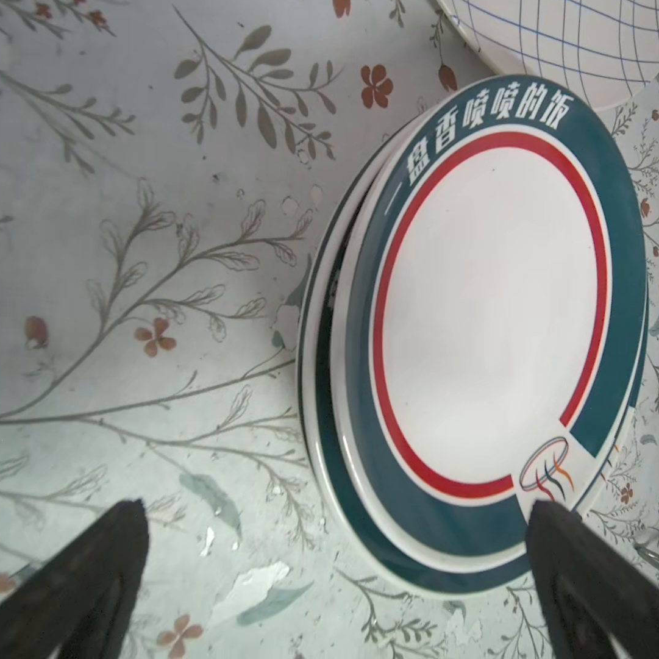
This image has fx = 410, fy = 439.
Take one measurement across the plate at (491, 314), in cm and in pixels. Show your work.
Real span ≈ 17.6 cm
Opposite edges: (460, 572), (517, 76)
Span in pixels = √((517 - 460)² + (572 - 76)²) = 499 px
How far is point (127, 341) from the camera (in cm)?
13.2
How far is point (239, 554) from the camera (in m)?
0.154
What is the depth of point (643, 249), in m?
0.206
